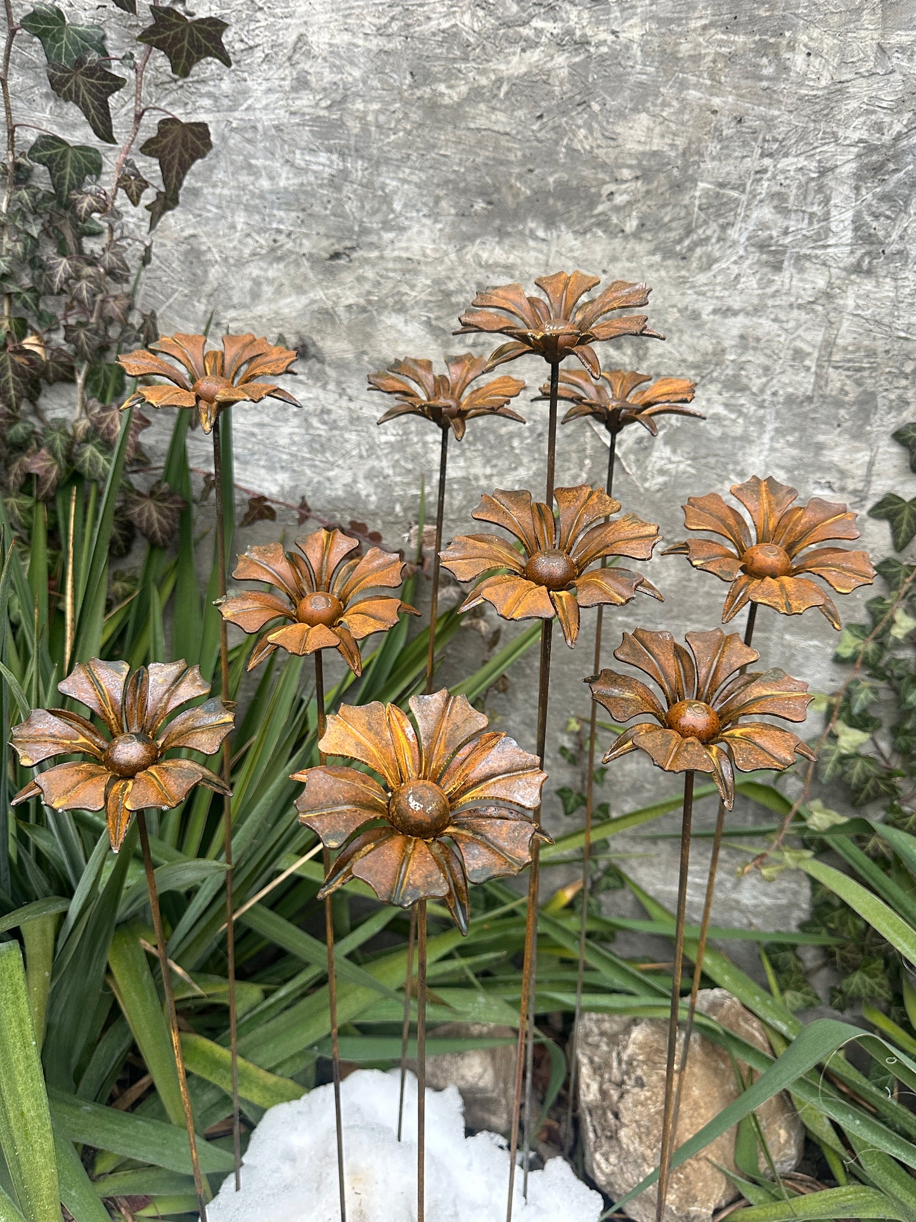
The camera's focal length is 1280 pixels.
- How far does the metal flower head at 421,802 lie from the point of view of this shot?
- 57 centimetres
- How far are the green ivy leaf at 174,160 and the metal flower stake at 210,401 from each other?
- 29 centimetres
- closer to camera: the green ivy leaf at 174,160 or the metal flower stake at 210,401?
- the metal flower stake
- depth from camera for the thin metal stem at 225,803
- 70 centimetres
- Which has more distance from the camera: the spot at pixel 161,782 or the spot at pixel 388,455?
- the spot at pixel 388,455
